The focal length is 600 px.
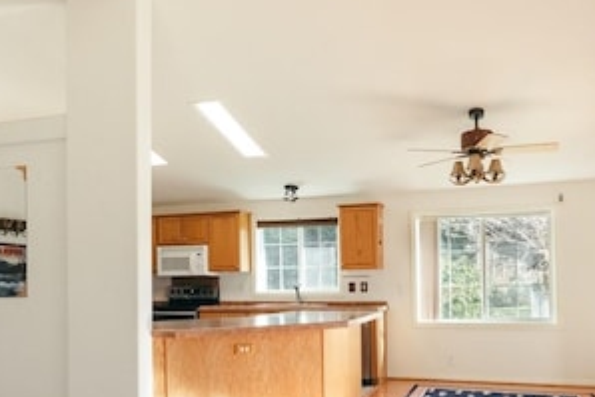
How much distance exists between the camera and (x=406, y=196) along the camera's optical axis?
7311 mm

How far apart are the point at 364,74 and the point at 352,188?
2.63m

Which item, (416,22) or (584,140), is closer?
(416,22)

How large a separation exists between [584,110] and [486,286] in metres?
2.55

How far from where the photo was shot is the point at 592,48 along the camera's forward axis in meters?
4.33

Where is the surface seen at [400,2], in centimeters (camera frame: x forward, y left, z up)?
(393, -65, 120)

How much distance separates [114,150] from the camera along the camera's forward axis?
3.61m

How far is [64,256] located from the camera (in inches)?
147

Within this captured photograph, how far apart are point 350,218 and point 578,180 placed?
2.57 m

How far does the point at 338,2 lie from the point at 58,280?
248 cm

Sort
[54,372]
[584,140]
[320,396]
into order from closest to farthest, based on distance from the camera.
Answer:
[54,372]
[320,396]
[584,140]

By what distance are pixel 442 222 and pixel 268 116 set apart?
9.26 feet

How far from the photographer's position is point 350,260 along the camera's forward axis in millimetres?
7116

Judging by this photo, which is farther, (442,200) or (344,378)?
(442,200)

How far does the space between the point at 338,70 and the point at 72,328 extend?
269 cm

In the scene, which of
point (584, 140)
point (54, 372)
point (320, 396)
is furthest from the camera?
point (584, 140)

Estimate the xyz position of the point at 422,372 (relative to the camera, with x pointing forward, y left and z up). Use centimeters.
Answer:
(690, -149, -208)

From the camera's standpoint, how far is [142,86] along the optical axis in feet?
12.1

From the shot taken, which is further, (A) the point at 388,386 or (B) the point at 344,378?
(A) the point at 388,386

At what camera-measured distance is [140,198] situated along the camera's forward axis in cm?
352

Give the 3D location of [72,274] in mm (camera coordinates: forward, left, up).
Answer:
(3592, 1365, -470)

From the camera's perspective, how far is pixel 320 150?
6.11 meters

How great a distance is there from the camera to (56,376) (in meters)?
3.64
